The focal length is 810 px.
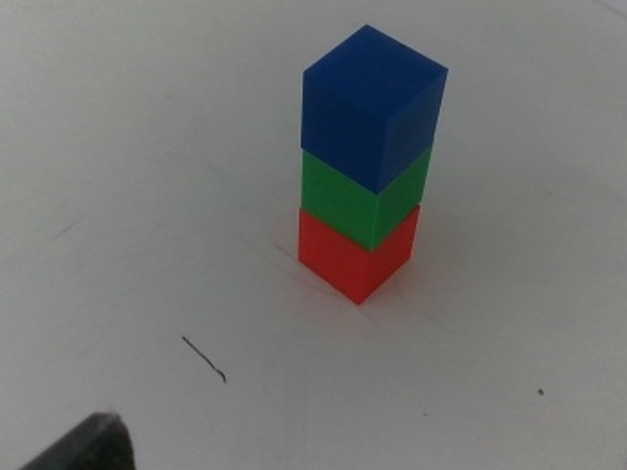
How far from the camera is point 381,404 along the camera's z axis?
1.450 feet

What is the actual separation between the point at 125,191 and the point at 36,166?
6.1cm

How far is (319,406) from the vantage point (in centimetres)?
44.0

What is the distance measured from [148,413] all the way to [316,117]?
7.07 inches

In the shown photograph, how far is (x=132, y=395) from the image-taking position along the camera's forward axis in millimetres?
440

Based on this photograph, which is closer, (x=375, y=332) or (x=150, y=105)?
(x=375, y=332)

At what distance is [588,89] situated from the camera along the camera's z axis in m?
0.599

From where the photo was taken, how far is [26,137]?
54.9 cm

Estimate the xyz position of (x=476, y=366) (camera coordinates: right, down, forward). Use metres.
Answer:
(0.092, 0.075, 0.458)

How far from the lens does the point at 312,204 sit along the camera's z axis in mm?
444

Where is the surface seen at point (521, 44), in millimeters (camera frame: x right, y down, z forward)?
(160, -147, 626)

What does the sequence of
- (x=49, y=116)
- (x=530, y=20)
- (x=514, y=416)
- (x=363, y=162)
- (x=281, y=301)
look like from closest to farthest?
(x=363, y=162)
(x=514, y=416)
(x=281, y=301)
(x=49, y=116)
(x=530, y=20)

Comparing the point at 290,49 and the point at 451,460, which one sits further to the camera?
the point at 290,49

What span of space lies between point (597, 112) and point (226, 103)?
266 mm

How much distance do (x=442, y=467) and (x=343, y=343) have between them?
0.089 metres

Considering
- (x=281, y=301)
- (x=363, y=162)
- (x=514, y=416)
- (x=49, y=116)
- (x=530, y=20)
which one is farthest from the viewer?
(x=530, y=20)

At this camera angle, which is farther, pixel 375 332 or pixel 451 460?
pixel 375 332

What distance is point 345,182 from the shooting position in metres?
0.411

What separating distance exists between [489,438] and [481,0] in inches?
14.70

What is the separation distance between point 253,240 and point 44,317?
0.129 m

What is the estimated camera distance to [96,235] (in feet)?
1.653

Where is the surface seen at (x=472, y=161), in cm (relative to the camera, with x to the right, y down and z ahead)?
(10.9, -5.0, 55.2)

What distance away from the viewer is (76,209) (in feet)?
1.689
